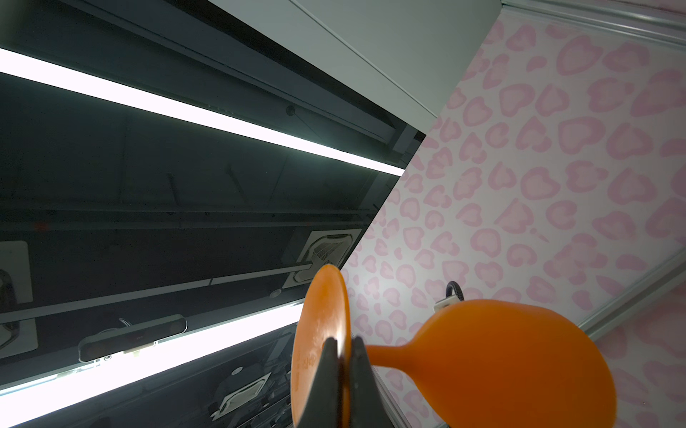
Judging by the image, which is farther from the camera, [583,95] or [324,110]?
[324,110]

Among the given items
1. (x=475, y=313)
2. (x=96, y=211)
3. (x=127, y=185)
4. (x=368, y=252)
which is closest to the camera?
(x=475, y=313)

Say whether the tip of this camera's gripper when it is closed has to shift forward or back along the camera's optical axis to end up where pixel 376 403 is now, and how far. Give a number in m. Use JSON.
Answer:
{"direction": "back", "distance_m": 0.031}

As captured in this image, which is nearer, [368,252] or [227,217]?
[368,252]

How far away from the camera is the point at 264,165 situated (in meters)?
2.734

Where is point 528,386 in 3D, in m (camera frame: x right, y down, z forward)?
(0.072, 0.061, 0.092)

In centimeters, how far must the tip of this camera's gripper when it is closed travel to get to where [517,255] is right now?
64.9

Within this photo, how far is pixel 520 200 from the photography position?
0.576m

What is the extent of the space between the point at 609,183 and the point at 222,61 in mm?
2005

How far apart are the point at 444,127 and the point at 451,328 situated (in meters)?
0.699

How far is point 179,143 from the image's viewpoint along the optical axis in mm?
2106

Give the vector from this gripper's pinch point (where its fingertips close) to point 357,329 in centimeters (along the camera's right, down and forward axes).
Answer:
(6.5, 35.3, 81.3)

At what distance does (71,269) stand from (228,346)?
2349 millimetres

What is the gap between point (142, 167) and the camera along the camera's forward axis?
80.76 inches

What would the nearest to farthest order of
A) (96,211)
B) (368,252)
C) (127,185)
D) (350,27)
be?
(368,252)
(350,27)
(96,211)
(127,185)

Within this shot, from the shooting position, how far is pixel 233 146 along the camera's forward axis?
7.878 ft

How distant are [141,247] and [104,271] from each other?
0.344 meters

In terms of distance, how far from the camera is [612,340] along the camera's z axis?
0.474 metres

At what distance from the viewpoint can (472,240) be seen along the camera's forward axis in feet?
2.121

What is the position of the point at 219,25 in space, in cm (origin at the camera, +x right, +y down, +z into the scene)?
(-79.2, -116.5, 156.5)

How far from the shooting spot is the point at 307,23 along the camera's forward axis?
138.0 centimetres

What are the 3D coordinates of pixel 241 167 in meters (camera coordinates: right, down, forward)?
(-1.074, -0.480, 2.586)

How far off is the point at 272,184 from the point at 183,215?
1.128 metres

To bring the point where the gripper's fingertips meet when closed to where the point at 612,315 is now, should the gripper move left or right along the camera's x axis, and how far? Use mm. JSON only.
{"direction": "right", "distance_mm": 518}

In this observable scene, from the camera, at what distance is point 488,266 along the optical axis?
0.622m

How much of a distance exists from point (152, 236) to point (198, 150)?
851 millimetres

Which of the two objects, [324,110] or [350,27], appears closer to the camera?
[350,27]
